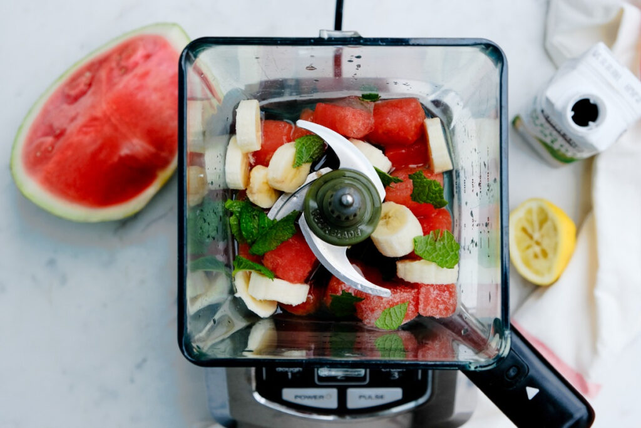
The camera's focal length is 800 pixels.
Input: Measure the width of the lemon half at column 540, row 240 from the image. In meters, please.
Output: 0.060 meters
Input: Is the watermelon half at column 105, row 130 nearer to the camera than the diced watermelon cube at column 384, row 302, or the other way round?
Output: the diced watermelon cube
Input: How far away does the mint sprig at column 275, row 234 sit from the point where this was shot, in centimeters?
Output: 45.8 centimeters
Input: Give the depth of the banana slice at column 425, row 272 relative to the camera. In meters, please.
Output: 0.456 meters
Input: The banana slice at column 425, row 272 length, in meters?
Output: 0.036 meters
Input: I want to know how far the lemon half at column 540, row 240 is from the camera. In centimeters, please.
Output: 55.6 centimeters
